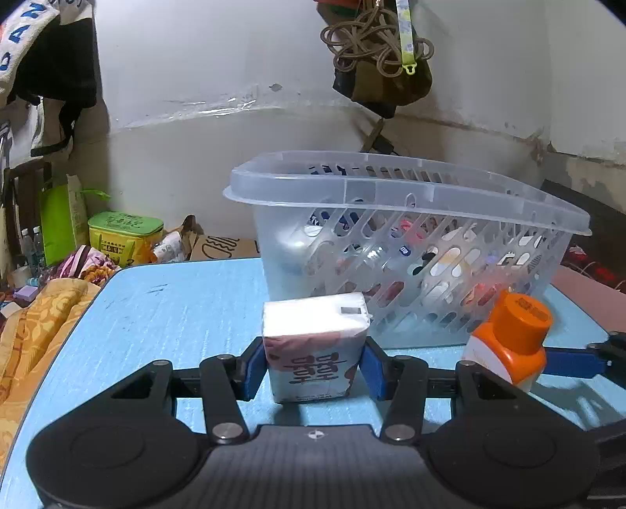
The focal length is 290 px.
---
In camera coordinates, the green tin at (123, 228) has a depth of 31.4 inches.
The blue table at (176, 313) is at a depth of 9.7 inches.
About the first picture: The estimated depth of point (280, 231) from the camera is 6.3 inches.
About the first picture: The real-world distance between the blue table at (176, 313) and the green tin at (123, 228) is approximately 30.0 inches.
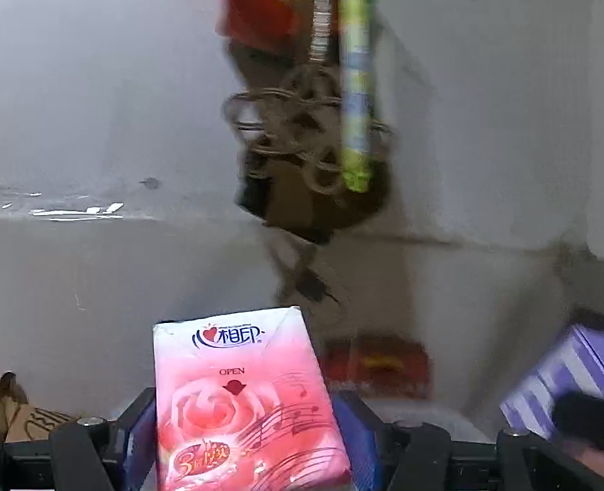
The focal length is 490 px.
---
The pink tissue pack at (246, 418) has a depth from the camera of 4.8 inches.
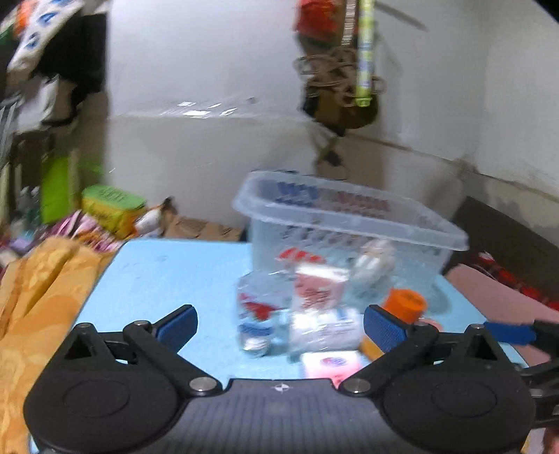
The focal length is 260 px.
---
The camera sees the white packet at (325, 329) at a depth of 8.6 inches.
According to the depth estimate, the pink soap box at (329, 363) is 7.8 inches from the camera.
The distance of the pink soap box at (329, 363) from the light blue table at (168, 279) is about 8.8 inches.
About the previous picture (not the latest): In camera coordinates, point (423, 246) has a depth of 44.2 inches.
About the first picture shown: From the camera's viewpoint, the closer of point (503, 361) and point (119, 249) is point (503, 361).
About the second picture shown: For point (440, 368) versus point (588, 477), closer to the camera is point (588, 477).
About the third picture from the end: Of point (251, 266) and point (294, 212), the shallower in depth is point (294, 212).
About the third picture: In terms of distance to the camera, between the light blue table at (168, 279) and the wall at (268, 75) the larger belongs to the wall.
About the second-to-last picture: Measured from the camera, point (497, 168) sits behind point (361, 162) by 16.5 inches.
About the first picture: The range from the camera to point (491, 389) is 3.0 inches.
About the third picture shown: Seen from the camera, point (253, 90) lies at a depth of 33.9 inches.
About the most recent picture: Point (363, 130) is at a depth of 38.2 inches.
